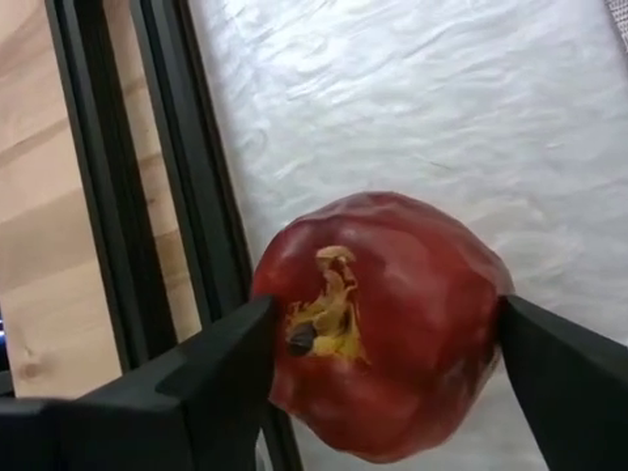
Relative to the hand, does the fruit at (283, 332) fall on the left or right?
Left
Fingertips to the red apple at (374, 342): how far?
1.8 cm
